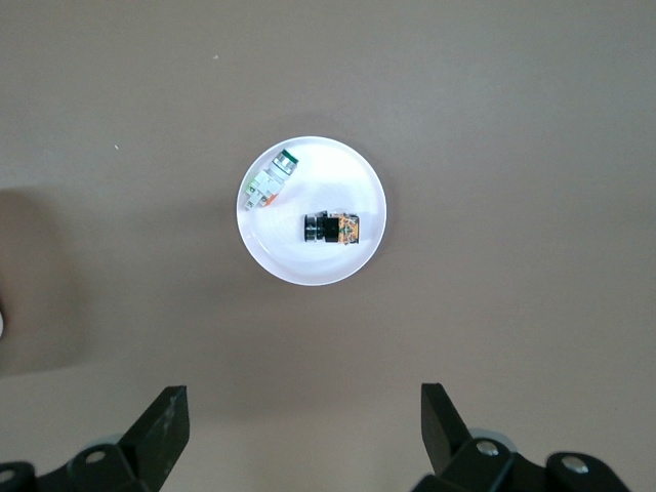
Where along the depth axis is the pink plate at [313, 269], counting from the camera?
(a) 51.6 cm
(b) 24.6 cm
a
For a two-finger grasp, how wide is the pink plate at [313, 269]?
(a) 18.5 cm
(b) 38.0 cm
a
